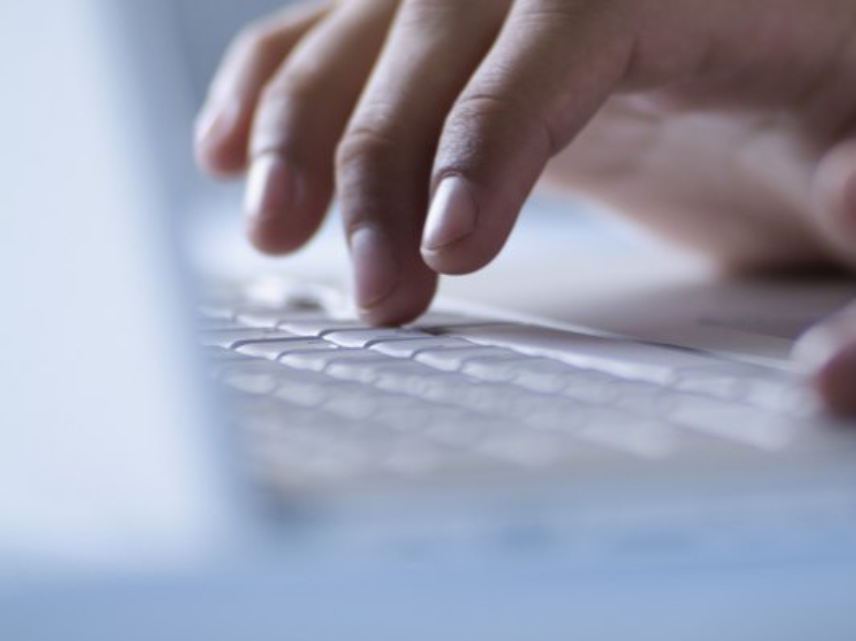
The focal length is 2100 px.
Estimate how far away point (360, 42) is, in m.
0.548
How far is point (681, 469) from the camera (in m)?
0.276
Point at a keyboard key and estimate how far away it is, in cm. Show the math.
Pixel: (591, 351)
Endpoints: (456, 331), (713, 363)
Apparent span = √((713 − 456)² + (363 − 331)²) = 259 px
True span ≈ 4.5 cm
Distance from the camera = focal length × true span / apparent span = 2100 × 4.5 / 259 = 36.5 cm
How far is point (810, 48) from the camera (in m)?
0.505
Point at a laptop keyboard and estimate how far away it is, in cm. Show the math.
Pixel: (476, 394)
Endpoints: (211, 375), (808, 413)
Apparent span = √((808 − 211)² + (413 − 375)²) = 598 px
True span ≈ 9.2 cm
Distance from the camera = focal length × true span / apparent span = 2100 × 9.2 / 598 = 32.3 cm
